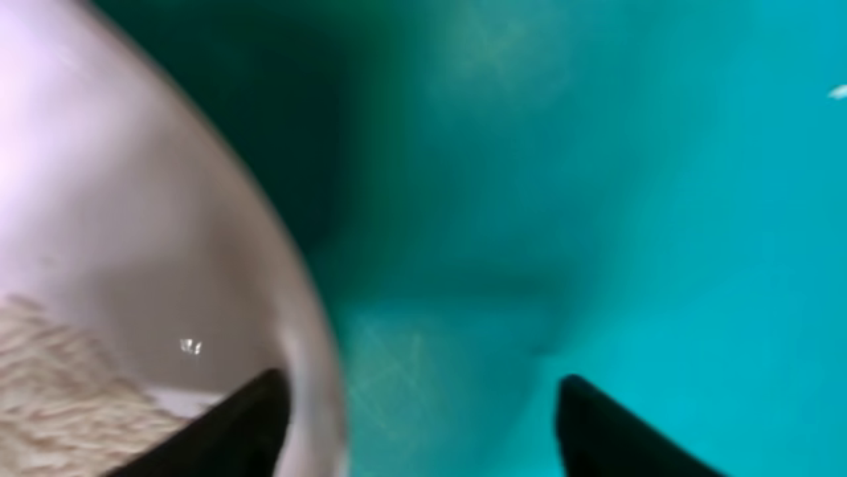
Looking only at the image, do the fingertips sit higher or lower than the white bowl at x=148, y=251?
lower
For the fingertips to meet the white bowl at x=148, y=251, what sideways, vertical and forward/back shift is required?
left: 52 millimetres, up: 34 millimetres, forward: 2 millimetres
